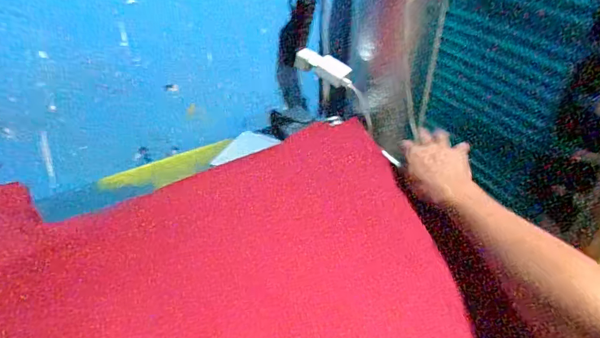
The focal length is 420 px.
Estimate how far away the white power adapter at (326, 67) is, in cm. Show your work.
Opposite edges: (296, 55), (351, 82)
True size ≈ 12.2 cm
Size in the image = √((351 − 296)² + (82 − 55)²) = 61 px
Depth = focal length × true size / size in the image = 420 × 12.2 / 61 = 84.0 cm
